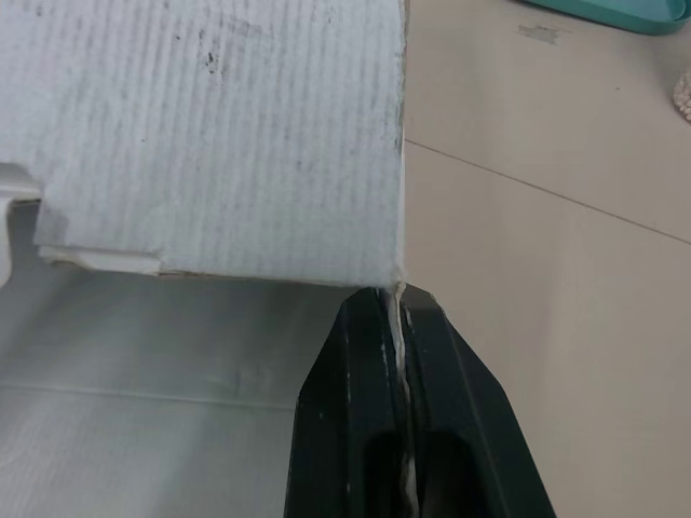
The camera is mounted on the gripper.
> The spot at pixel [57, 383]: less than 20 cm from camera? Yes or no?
Yes
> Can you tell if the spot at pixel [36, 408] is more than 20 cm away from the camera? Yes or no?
No
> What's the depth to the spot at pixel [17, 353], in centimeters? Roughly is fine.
~14 cm
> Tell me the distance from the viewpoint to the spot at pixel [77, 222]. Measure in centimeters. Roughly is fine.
~6 cm
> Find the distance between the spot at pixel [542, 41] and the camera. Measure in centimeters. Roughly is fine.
~28 cm
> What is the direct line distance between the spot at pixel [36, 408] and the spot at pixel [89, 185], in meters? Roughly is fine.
~0.11 m
